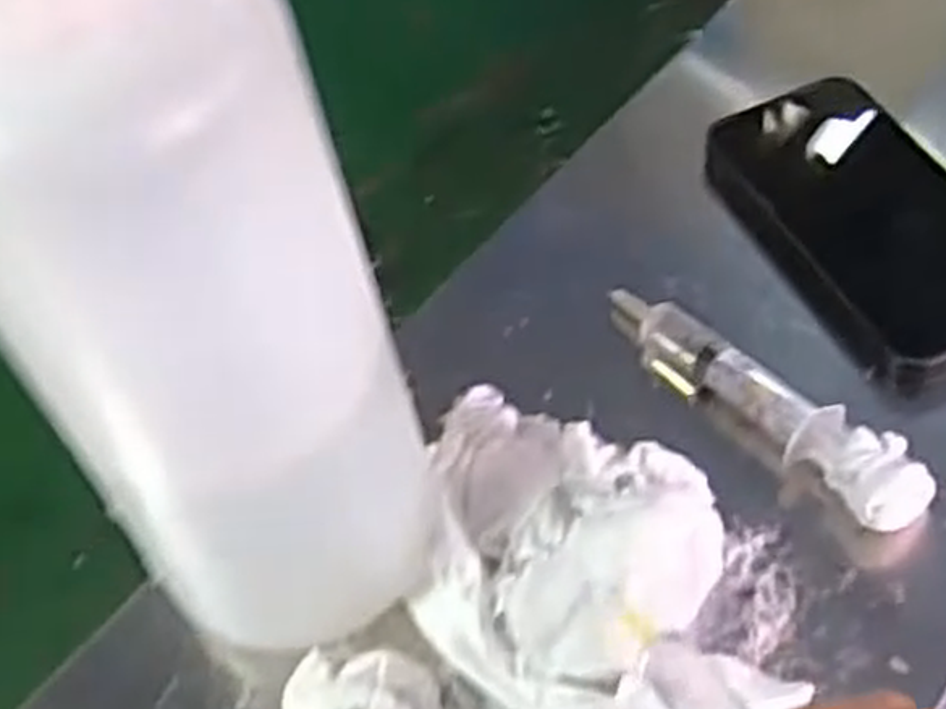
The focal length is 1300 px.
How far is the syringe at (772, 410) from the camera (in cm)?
44.8
